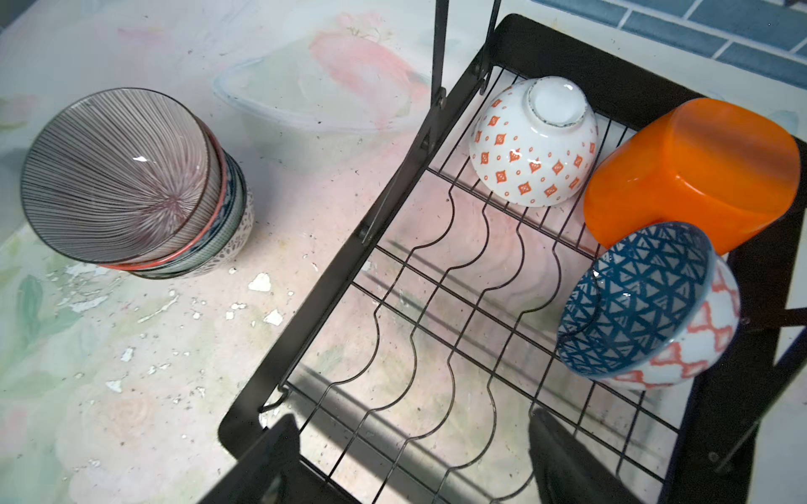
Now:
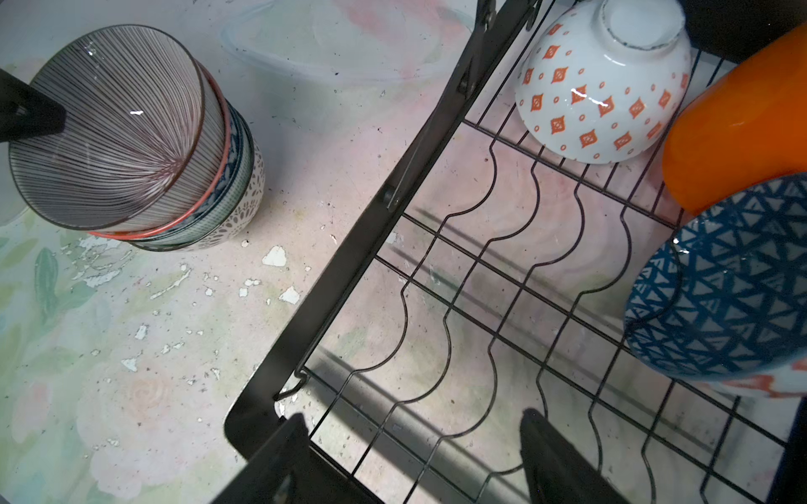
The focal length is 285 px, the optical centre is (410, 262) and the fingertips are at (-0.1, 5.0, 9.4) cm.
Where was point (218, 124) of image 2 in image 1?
[215, 172]
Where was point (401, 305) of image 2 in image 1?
[374, 325]
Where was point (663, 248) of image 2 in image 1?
[586, 275]
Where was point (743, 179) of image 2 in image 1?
[636, 223]
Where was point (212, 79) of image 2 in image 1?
[211, 133]
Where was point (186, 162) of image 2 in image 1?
[194, 210]
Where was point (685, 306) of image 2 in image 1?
[603, 322]
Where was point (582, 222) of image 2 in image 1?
[522, 254]
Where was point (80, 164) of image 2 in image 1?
[82, 200]
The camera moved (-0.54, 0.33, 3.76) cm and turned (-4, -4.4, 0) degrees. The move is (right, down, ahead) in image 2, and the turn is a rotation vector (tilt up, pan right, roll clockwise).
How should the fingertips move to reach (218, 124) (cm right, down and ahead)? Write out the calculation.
In image 1: (215, 172)
Lens distortion: small
With the camera's turn undone = (215, 172) rotated by (4, 4.4, 0) degrees = (241, 155)
Parallax in y = 155 − 124 = 31 px
Pixels from centre = 155 − 262 = -107 px
Depth = (focal length × move down − pixels from centre × move ahead) / parallax = (285 × 0.33 − (-107) × 3.76) / 31 = (94.05 − (-402.32)) / 31 = 496.37 / 31 = 16.0 cm
Right of the camera ≈ -10.9 cm
Down from the camera ≈ -7.3 cm
From the fingertips = (right, down, depth) − fingertips = (-10.9, -7.3, 16.0) − (-0.1, 5.0, 9.4) = (-10.8, -12.3, 6.6) cm
Would closing now pinch that exact spot? no
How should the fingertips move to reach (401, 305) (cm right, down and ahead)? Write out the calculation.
In image 1: (374, 325)
Lens distortion: small
With the camera's turn undone = (374, 325) rotated by (4, 4.4, 0) degrees = (396, 304)
Parallax in x = 396 − 401 = -5 px, too small to triangulate
Depth ≈ 22.6 cm
Right of the camera ≈ -0.7 cm
Down from the camera ≈ 3.2 cm
From the fingertips = (right, down, depth) − fingertips = (-0.7, 3.2, 22.6) − (-0.1, 5.0, 9.4) = (-0.6, -1.8, 13.2) cm
Would closing now pinch that exact spot? no
